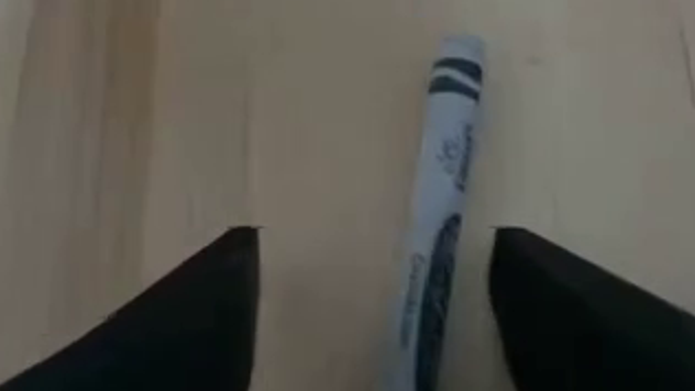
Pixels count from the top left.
- What depth does the camera see the grey crayon near 421,264 at, in centimeters? Number only.
= 10.6
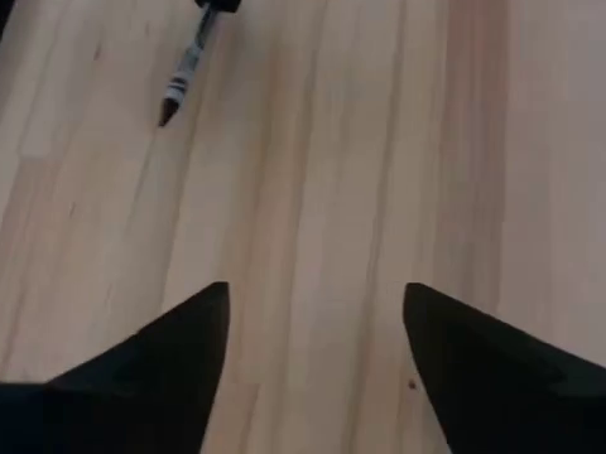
- What depth does the camera see the crayon near 182,77 at, in centimeters? Number only.
= 19.9
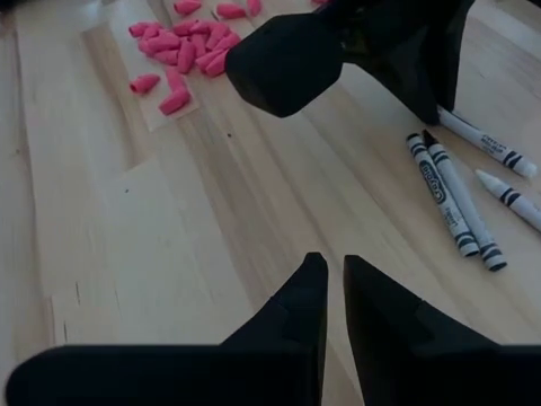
- What depth does the camera see pixel 115,103 at, in centimeters? Number only.
= 30.8
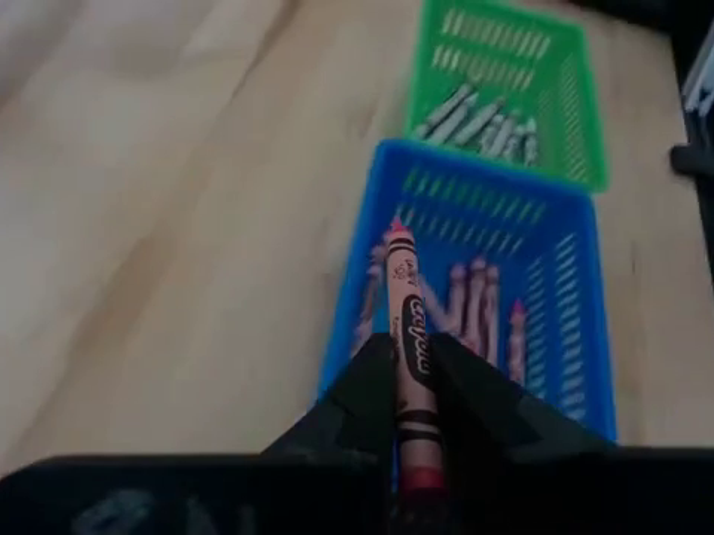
- What depth does the camera see the red crayon near 409,341 at, in centimeters? Number only.
= 9.8
